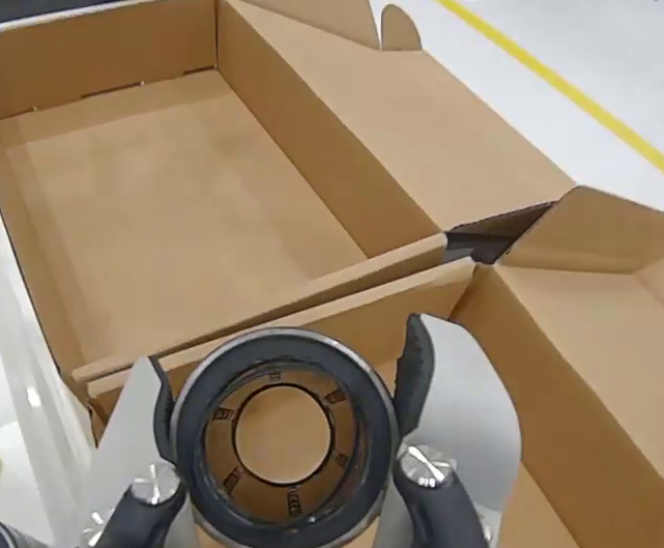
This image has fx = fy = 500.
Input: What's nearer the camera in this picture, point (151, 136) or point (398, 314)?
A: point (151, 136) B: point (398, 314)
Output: B
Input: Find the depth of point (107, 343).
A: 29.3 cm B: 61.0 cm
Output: A
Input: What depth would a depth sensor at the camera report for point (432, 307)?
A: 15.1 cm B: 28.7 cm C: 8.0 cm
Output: B
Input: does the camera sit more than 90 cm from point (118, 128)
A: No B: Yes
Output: A
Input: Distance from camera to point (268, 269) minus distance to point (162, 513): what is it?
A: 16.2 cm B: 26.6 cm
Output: B
